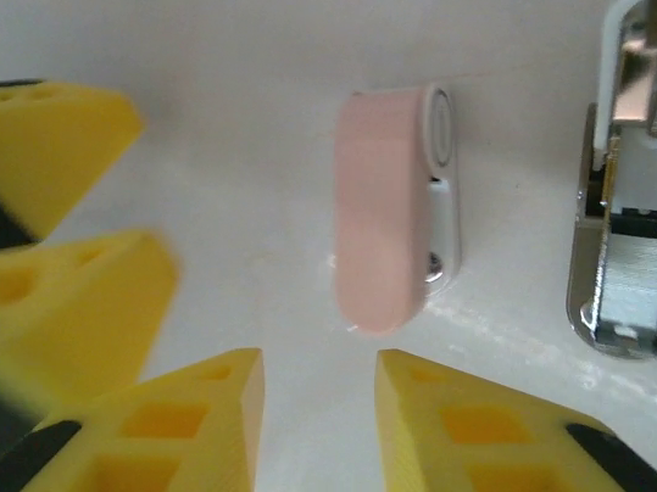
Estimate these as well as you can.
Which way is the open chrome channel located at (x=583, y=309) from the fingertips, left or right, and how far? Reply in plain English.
For the fingers to line up with the open chrome channel located at (x=583, y=309), the hand should shift 6.7cm right.

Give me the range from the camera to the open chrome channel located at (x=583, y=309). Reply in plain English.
The distance between the camera and the open chrome channel located at (x=583, y=309) comes out to 12.1cm.

